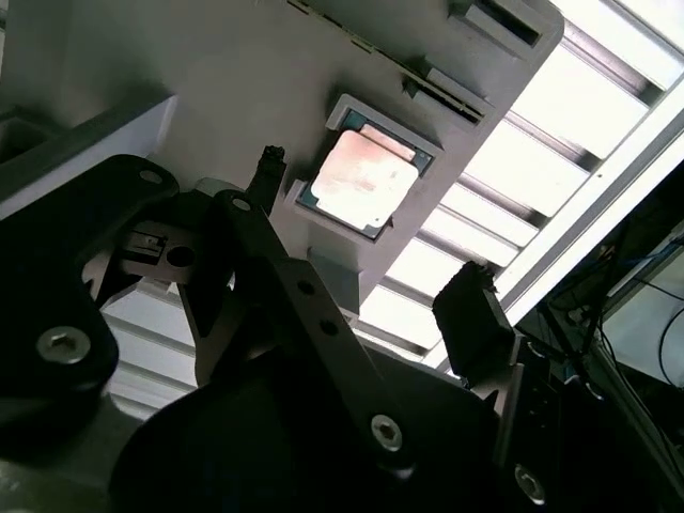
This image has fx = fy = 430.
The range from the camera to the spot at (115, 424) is 2.3 inches.
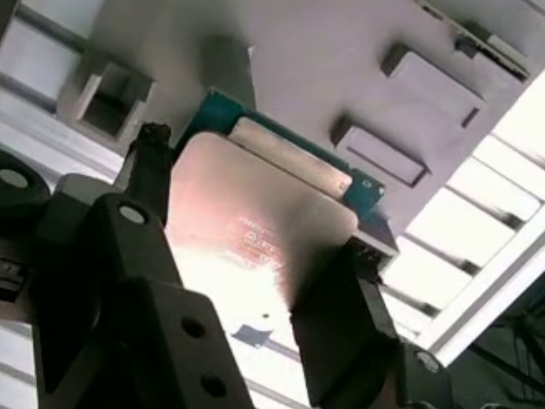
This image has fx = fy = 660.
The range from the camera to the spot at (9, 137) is 14.9 inches.
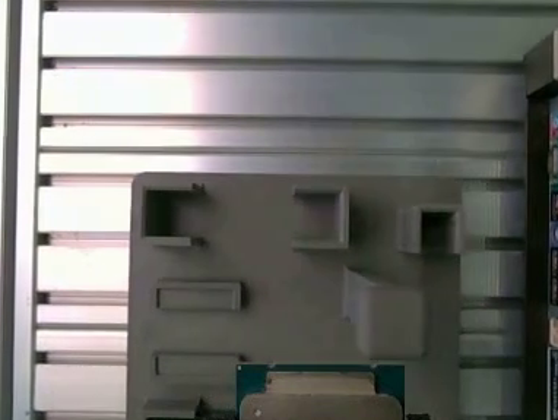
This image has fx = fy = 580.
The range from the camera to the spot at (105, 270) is 15.4 inches.
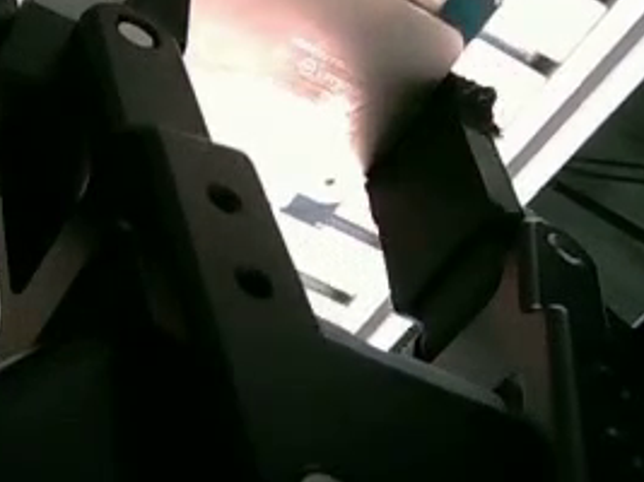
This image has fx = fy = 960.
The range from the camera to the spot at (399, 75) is 5.9 inches.
